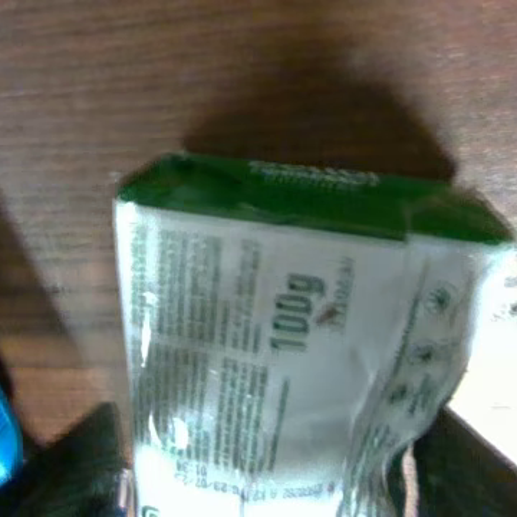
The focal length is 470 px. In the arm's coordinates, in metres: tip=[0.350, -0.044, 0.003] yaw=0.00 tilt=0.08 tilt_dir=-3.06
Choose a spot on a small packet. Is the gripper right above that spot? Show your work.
Small packet: pixel (305, 270)
Spot straight below the gripper: (252, 386)
Error right in the image ≈ 0.009 m
Error up in the image ≈ 0.045 m
Image right, in the arm's axes = (cos(yaw), sin(yaw)) = (cos(0.00), sin(0.00)) = (1.000, 0.000)
Image up, in the arm's axes = (-sin(yaw), cos(yaw)) = (0.000, 1.000)
Move = error right * image right + error up * image up = 0.009 * (1.000, 0.000) + 0.045 * (0.000, 1.000) = (0.009, 0.045) m
New position = tip + move = (0.350, -0.044) + (0.009, 0.045) = (0.359, 0.001) m
Distance to move = sqrt(0.009^2 + 0.045^2) = 0.046 m
Lined up (within 0.02 m)? 0.046 >= 0.02, so no
